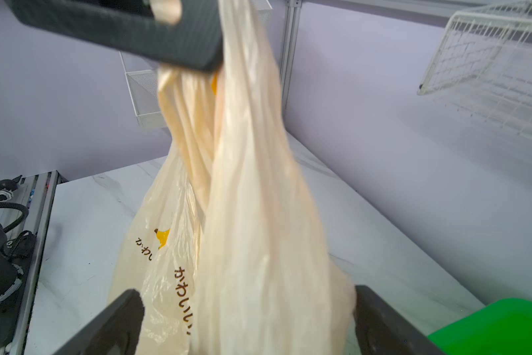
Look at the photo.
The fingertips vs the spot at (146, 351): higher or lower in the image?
higher
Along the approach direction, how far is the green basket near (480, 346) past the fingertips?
4.4 inches
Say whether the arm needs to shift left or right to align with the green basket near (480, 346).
right
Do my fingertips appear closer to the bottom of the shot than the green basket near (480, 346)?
no
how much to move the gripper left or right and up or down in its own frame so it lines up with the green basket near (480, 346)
right: 13.3 inches, then down: 10.3 inches
